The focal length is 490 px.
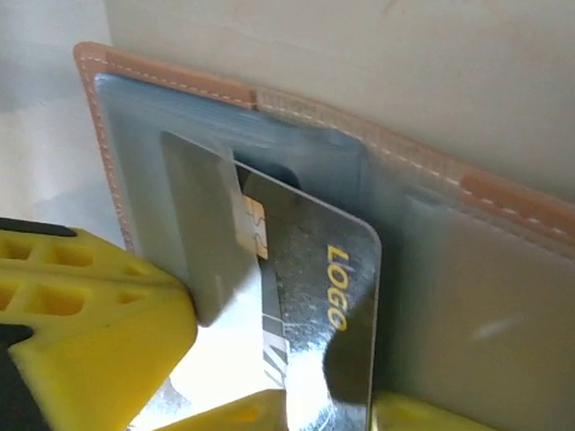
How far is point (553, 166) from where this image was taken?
5.8 cm

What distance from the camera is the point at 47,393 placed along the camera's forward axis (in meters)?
0.092

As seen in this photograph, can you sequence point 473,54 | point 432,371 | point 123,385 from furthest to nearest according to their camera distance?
point 123,385
point 432,371
point 473,54

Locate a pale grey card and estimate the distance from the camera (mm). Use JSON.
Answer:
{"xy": [205, 226], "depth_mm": 103}

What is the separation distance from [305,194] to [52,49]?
107 millimetres

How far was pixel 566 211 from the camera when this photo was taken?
5.8 cm

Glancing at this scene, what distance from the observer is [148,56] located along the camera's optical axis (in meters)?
0.112

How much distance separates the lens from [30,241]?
12.4 cm

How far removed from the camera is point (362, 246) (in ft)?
0.241

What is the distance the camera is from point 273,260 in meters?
0.090

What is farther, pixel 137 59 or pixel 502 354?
pixel 137 59

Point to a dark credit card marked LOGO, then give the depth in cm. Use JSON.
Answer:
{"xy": [340, 300], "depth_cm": 8.0}

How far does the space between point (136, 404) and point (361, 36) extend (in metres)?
0.090

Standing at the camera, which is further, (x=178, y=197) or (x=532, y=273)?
(x=178, y=197)

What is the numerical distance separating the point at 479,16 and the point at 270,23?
0.119 ft

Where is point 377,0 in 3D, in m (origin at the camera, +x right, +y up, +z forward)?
(0.012, 0.029, 0.067)

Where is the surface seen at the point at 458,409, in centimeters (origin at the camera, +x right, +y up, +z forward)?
(2.9, -3.3, 8.1)

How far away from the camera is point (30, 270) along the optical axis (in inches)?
4.37

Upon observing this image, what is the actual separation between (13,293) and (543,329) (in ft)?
0.334
